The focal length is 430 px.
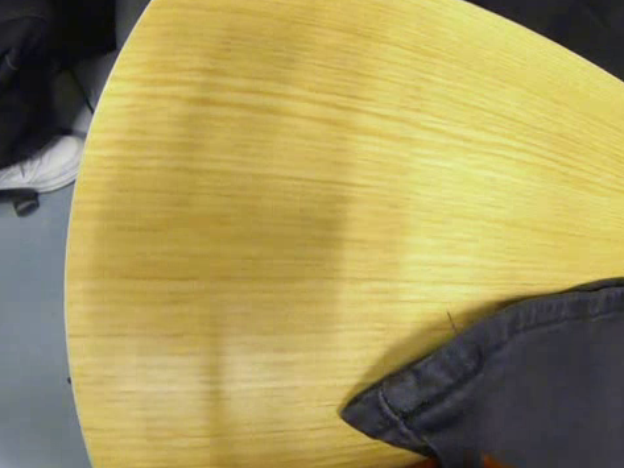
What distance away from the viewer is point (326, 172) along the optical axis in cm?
14.7

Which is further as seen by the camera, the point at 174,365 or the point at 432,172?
the point at 432,172

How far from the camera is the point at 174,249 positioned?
0.129 meters

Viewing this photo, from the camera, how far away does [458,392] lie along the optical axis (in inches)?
5.45

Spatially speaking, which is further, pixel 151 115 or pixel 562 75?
pixel 562 75

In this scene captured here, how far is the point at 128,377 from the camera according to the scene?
0.118 m

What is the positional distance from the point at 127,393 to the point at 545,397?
166 millimetres

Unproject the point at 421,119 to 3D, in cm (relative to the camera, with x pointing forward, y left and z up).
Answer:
(16.2, -4.1, 5.3)

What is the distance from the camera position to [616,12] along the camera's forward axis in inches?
18.28

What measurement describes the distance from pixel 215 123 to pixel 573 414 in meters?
0.205

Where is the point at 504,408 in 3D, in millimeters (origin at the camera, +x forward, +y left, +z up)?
(142, -74, -80)

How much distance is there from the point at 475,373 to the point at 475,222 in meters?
0.069

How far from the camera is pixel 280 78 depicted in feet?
0.484

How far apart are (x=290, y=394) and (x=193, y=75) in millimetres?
128

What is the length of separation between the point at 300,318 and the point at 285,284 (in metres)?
0.013

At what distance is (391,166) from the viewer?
6.07 inches

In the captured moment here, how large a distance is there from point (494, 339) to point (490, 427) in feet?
0.138

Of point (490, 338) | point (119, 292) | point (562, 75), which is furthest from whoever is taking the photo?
point (562, 75)

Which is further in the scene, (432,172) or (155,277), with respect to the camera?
(432,172)

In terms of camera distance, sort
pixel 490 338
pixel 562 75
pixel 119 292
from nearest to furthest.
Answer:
1. pixel 119 292
2. pixel 490 338
3. pixel 562 75

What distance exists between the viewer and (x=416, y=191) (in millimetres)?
156

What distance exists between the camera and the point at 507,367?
146 millimetres

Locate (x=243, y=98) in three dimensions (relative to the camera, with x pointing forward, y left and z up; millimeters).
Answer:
(143, 27, 54)
